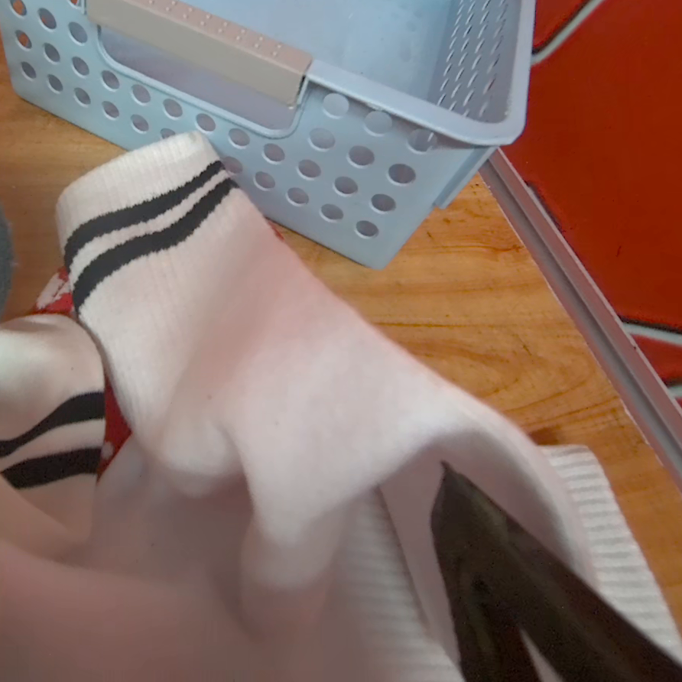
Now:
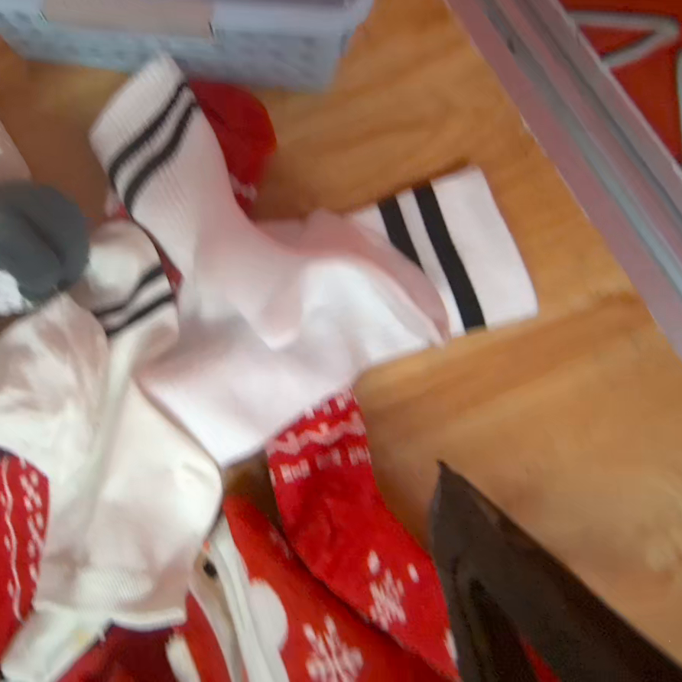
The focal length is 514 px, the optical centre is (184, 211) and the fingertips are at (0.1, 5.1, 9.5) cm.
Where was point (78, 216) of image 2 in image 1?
[3, 248]
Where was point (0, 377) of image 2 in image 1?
out of view
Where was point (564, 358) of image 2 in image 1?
out of view
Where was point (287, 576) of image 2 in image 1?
out of view
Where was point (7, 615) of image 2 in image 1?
out of view
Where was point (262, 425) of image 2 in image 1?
out of view
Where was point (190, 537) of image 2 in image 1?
out of view
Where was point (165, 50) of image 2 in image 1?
[202, 132]
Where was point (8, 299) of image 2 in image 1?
out of view
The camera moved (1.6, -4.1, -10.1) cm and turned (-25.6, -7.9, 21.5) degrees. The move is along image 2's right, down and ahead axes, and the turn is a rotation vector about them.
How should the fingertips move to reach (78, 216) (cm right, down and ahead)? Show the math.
Same point in image 1: (3, 248)
Lens distortion: small
With the camera's turn undone = (3, 248) rotated by (25.6, 7.9, -21.5) degrees = (56, 71)
Shift in y = 71 - 216 = -145 px
Pixels from centre = 71 - 211 = -140 px
Depth = (focal length × move down - pixels from centre × move ahead) / shift = (514 × (-4.1) - (-140) × (-10.1)) / (-145) = (-2107.4 - 1414) / (-145) = -3521.4 / (-145) = 24.3 cm
Right of the camera = (x - centre x) × depth / focal length = (78 - 184) × 24.3 / 514 = -5.0 cm
Down from the camera = (y - centre y) × depth / focal length = (216 - 211) × 24.3 / 514 = 0.2 cm
Offset = (right, down, depth) - fingertips = (-5.0, 0.2, 24.3) - (0.1, 5.1, 9.5) = (-5.1, -4.9, 14.8) cm
Between the fingers? no
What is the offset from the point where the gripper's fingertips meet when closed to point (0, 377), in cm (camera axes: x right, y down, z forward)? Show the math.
Same point in image 1: out of view, so can't triangulate
Estimated depth ≈ 23.6 cm
Right of the camera ≈ -8.5 cm
Down from the camera ≈ 7.1 cm
Offset = (right, down, depth) - fingertips = (-8.5, 7.1, 23.6) - (0.1, 5.1, 9.5) = (-8.6, 2.0, 14.1) cm
Between the fingers? no
